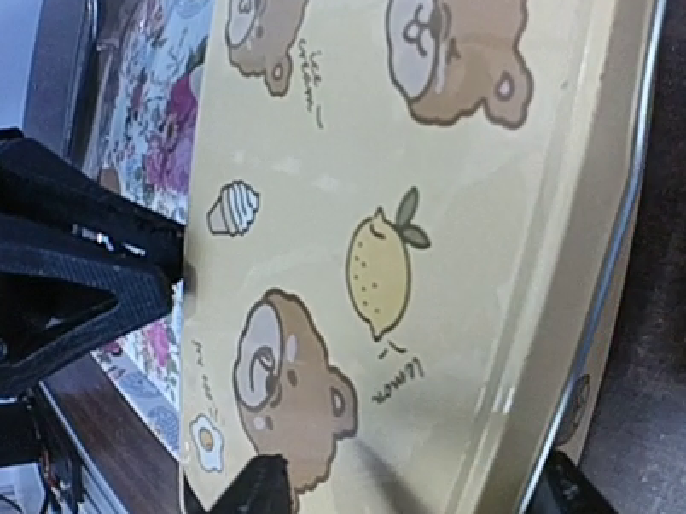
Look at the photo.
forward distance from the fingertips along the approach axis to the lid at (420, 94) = 2.9 centimetres
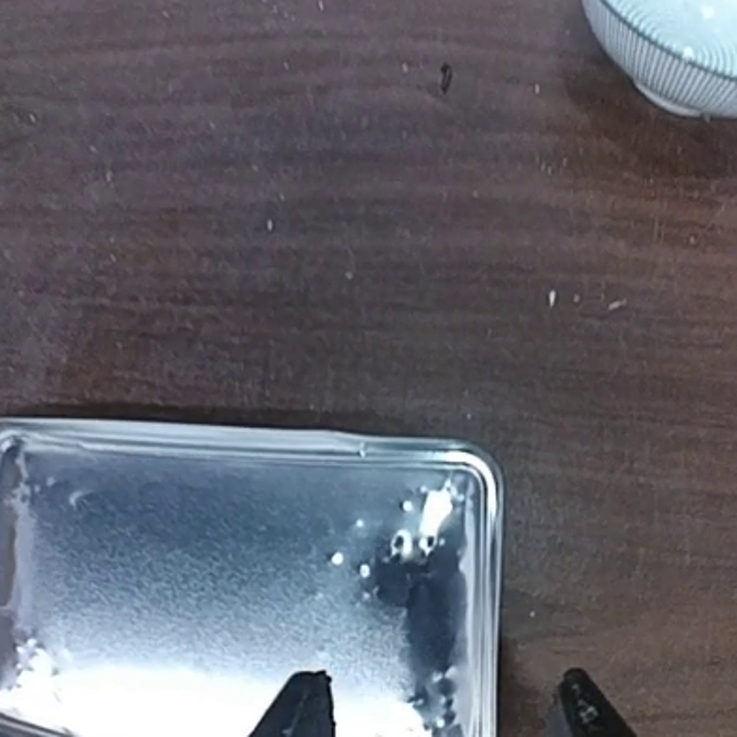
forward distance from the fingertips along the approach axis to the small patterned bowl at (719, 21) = 21.4 centimetres
